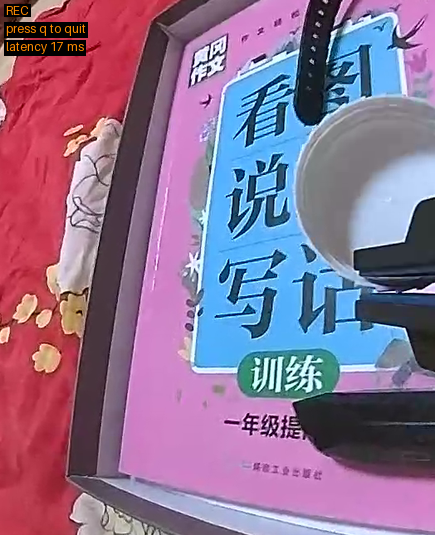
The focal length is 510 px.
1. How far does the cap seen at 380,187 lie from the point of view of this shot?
12.6 centimetres
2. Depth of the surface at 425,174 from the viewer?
12.0 centimetres
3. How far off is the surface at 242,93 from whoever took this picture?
27.8 centimetres
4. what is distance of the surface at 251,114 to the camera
26.5 centimetres
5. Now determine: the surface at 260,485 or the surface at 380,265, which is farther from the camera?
the surface at 260,485
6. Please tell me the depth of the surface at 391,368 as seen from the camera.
17.2 centimetres
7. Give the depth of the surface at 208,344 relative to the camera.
23.9 centimetres
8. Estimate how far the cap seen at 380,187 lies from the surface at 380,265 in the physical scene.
3.0 centimetres
